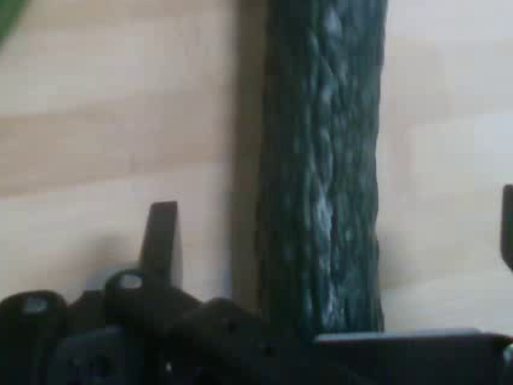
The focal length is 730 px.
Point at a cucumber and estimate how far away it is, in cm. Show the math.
Pixel: (317, 243)
Edges: (266, 69), (380, 72)
Span in pixels = √((380 - 266)² + (72 - 69)²) = 114 px
True span ≈ 3.3 cm
Distance from the camera = focal length · true span / span in pixels = 730 · 3.3 / 114 = 21.1 cm
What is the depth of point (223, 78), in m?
0.24
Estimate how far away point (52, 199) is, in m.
0.22
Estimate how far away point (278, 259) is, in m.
0.20
